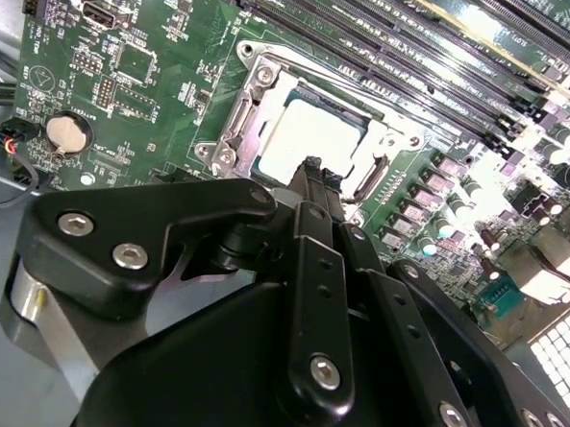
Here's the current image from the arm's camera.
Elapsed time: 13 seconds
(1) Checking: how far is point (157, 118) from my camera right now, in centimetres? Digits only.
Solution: 19.3
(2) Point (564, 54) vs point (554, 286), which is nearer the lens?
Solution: point (564, 54)
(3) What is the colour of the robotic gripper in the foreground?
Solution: The gripper is predominantly black.
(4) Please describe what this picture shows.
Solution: The picture shows a mechanical gripper with several fingers positioned over a computer circuit board that holds a processor, memory slots and various electronic components.
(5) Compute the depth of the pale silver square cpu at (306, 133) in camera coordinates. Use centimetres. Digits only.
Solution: 18.5
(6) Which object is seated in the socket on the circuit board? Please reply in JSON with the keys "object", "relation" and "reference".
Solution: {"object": "processor", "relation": "in", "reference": "socket on the circuit board"}
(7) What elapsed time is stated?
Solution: 13 seconds.
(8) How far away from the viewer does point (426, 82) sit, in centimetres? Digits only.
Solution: 17.7
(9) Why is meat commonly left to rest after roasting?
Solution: Resting helps the meat retain its juices when it is carved.
